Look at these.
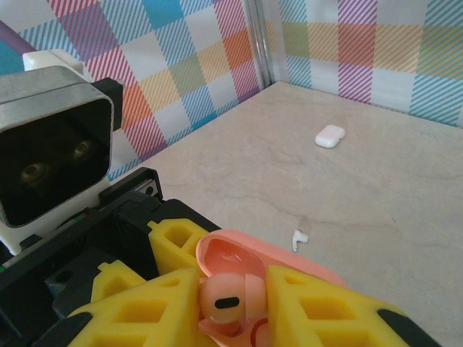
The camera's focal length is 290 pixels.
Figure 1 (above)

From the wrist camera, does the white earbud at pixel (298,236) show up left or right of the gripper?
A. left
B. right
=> B
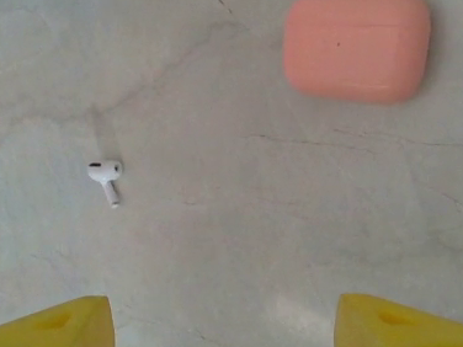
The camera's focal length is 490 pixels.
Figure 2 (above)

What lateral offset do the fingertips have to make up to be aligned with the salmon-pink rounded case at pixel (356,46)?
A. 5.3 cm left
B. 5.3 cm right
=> B
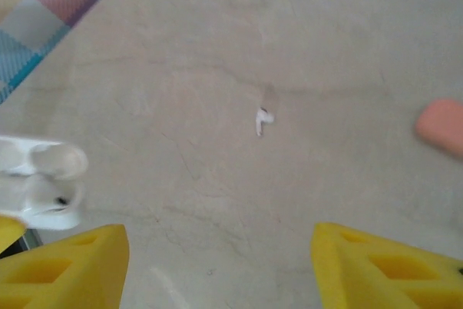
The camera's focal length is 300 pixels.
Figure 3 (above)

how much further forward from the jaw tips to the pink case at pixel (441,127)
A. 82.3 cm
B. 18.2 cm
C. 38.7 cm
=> B
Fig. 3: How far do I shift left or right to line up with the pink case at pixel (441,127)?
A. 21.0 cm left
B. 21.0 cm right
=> B
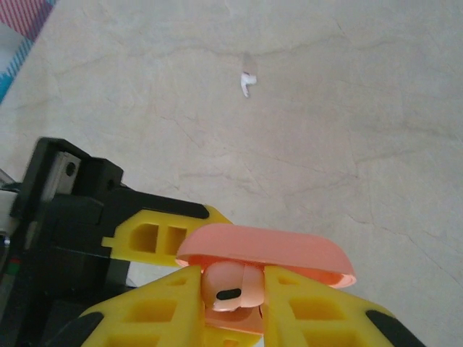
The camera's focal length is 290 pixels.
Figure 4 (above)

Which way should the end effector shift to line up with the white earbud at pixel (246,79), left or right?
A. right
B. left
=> A
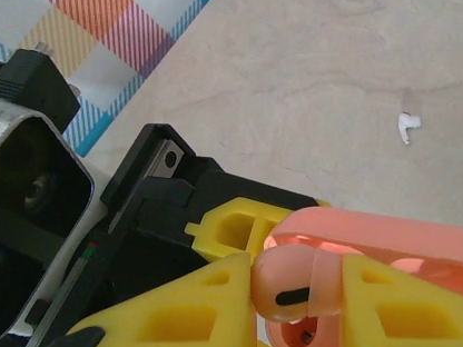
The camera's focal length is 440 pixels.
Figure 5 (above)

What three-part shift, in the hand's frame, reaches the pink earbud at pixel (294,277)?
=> 0.1 cm left / 0.6 cm up / 0.5 cm back
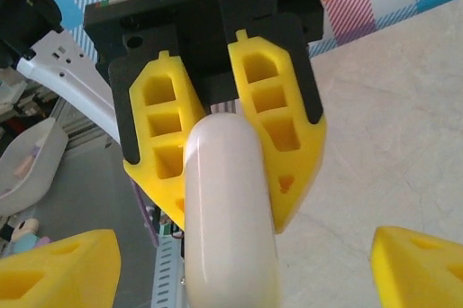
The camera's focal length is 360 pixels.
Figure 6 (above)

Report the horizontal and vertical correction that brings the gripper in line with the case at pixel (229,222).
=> 0.3 cm left / 1.5 cm up
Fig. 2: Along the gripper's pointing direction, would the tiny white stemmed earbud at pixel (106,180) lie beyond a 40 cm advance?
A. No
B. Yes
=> A
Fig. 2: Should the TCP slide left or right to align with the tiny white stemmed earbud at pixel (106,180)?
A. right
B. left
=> B
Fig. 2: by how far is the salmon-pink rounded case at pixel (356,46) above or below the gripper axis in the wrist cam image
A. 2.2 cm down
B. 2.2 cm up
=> B
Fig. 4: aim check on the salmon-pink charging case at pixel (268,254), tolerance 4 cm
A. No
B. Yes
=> B
